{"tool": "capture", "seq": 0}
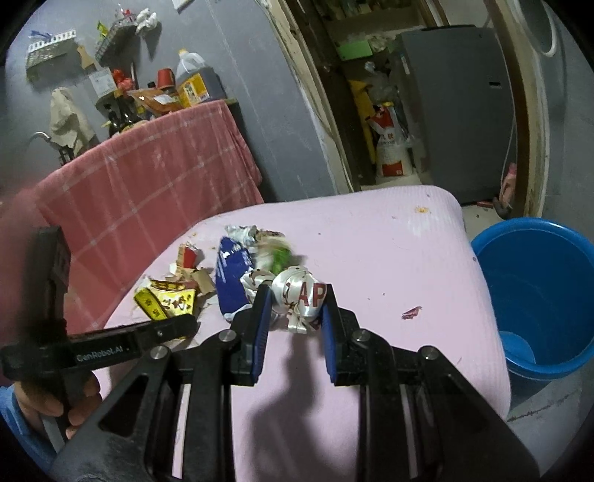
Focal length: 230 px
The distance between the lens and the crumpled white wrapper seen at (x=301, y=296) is 11.0 centimetres.
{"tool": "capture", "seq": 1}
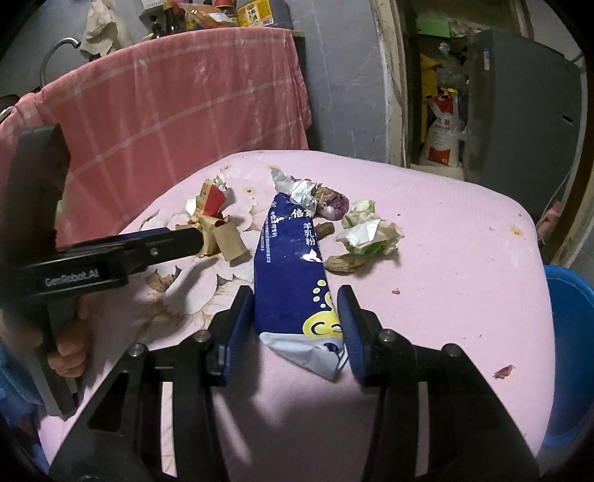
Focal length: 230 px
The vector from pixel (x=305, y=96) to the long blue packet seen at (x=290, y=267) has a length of 54.1 centimetres.
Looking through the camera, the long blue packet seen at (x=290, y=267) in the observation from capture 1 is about 13.8 centimetres away.
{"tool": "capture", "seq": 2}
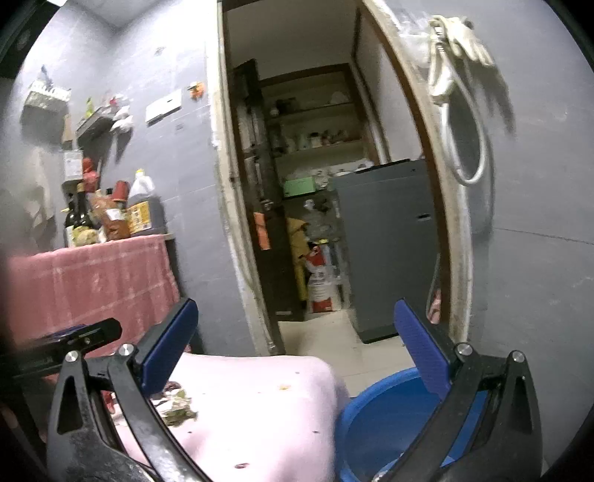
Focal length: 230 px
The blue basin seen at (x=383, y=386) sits 30.2 centimetres from the camera.
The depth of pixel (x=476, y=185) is 55.1 centimetres.
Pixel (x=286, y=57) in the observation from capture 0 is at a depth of 49.8 centimetres.
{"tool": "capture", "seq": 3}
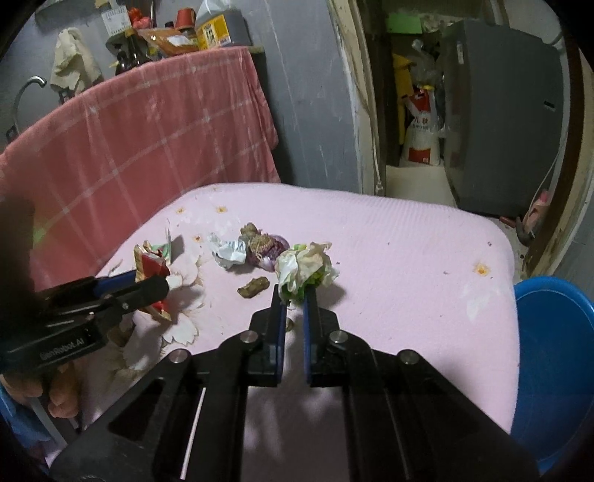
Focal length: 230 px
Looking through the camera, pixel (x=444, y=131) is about 105.0 centimetres away.
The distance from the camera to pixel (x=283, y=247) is 20.0 centimetres.
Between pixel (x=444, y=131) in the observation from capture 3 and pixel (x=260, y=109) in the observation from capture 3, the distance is 118.3 centimetres.
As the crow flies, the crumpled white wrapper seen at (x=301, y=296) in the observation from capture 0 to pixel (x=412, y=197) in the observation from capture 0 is 19.9 centimetres.
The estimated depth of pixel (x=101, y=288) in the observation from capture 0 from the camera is 27.9 centimetres.
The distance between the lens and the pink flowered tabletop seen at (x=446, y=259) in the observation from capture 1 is 12.9 centimetres.
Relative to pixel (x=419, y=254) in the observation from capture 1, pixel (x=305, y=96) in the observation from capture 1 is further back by 38.0 centimetres.
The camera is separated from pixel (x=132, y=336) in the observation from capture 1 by 11.8 centimetres.
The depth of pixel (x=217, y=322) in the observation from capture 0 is 17.6 centimetres.
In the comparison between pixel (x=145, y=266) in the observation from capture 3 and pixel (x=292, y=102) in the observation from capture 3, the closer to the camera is pixel (x=145, y=266) in the observation from capture 3.
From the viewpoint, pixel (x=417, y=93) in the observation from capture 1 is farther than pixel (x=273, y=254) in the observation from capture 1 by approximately 82.2 centimetres.
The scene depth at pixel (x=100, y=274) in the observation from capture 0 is 28.7 centimetres.
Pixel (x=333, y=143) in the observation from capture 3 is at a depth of 58.4 centimetres.
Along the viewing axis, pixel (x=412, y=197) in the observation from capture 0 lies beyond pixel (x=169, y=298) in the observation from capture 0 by 5.0 centimetres.
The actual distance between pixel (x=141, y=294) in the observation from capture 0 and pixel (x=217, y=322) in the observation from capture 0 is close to 7.5 centimetres.
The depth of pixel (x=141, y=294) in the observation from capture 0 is 16.7 centimetres.
